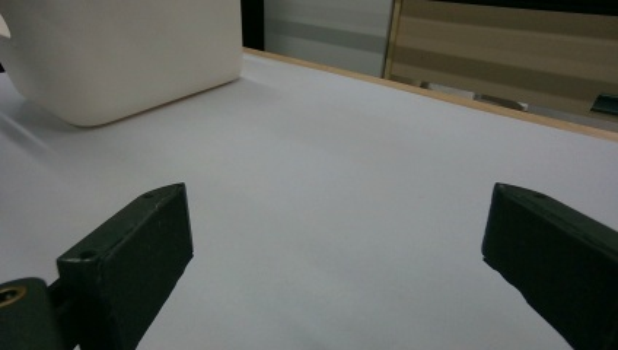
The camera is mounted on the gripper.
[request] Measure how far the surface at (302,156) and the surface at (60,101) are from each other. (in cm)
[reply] around 24.0 cm
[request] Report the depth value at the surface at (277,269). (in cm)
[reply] around 18.7 cm
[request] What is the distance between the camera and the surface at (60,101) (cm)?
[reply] around 30.4 cm
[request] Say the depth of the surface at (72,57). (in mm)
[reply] around 282 mm
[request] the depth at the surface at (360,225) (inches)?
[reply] around 8.7 in
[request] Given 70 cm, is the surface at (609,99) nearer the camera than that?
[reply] no
